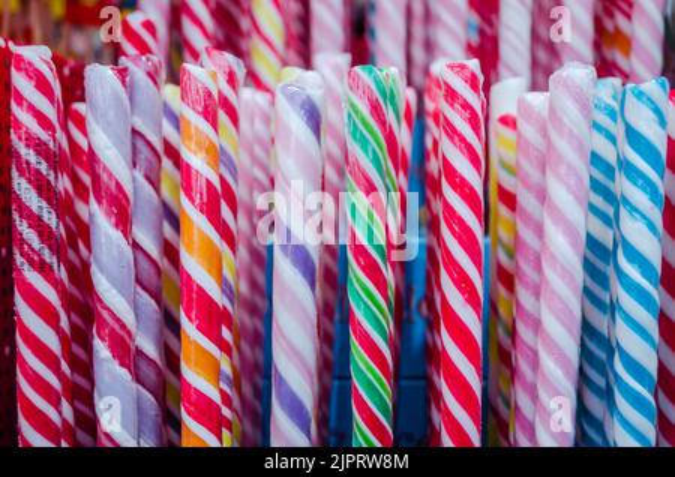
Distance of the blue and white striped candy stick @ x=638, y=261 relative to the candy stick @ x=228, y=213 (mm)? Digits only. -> 154
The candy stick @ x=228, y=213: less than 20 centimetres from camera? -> no
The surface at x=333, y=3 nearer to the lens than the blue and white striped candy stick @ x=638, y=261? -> no
